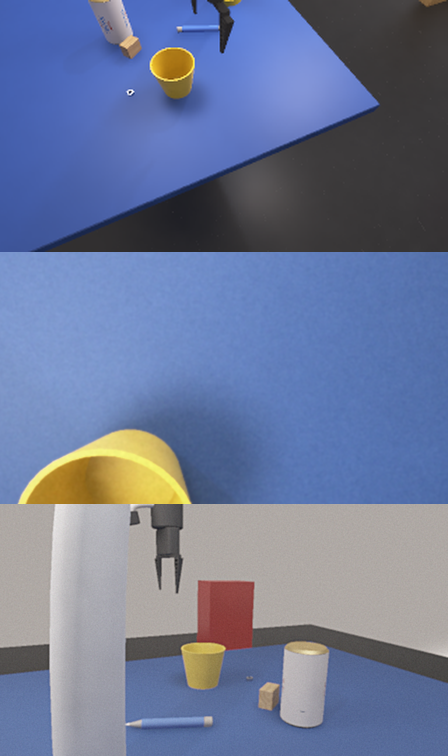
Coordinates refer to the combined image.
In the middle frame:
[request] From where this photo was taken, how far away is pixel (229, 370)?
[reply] Somewhere near 31.1cm.
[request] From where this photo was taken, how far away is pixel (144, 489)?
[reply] Somewhere near 32.1cm.
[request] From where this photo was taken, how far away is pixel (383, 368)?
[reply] Somewhere near 31.2cm.
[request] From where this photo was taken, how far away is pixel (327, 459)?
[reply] Somewhere near 32.3cm.
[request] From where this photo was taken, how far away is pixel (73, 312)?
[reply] Somewhere near 30.4cm.
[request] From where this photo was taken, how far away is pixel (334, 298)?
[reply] Somewhere near 30.4cm.
